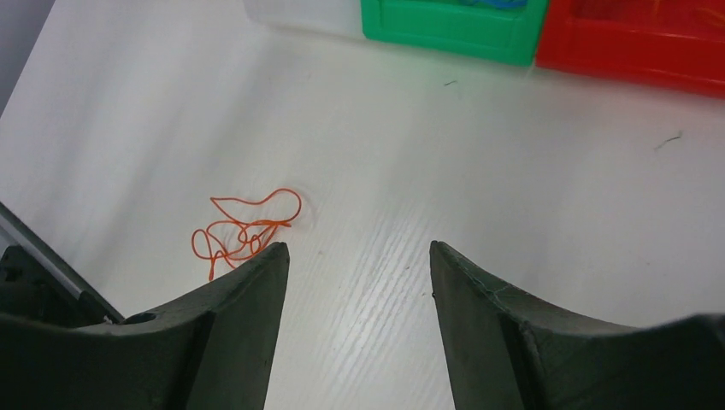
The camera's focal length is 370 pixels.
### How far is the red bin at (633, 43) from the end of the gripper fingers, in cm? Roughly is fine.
About 18 cm straight-line.

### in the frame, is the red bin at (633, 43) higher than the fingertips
Yes.

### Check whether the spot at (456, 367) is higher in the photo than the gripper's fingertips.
No.

